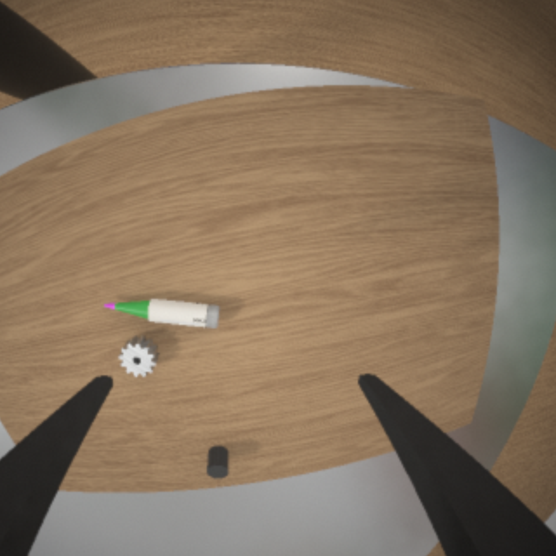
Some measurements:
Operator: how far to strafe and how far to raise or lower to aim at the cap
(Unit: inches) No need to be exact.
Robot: 1 inch left / 6 inches down.
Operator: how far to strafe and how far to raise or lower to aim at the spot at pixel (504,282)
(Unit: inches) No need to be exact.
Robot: 11 inches right / 1 inch up.
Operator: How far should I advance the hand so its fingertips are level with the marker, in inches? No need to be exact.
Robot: Around 4 inches.
